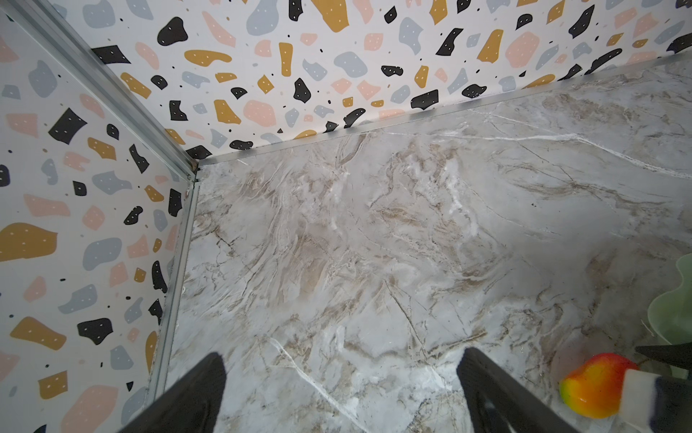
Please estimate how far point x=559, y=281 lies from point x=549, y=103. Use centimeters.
32.6 centimeters.
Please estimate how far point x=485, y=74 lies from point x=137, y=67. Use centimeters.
60.5 centimeters.
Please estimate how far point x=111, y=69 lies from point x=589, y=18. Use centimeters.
78.0 centimeters.
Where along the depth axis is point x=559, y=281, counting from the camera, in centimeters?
32.0 centimeters.
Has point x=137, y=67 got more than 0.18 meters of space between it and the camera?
Yep.
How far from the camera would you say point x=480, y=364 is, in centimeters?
8.3 centimeters.
